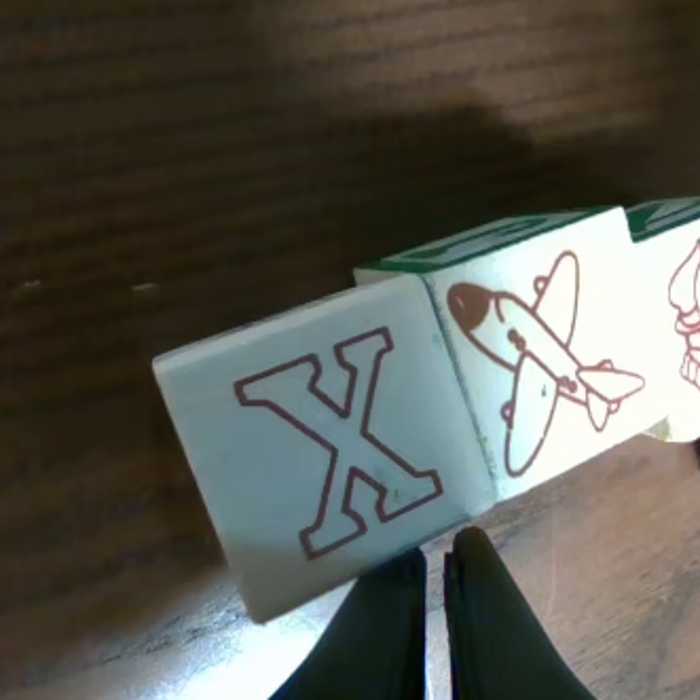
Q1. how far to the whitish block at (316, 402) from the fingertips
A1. 3.5 cm.

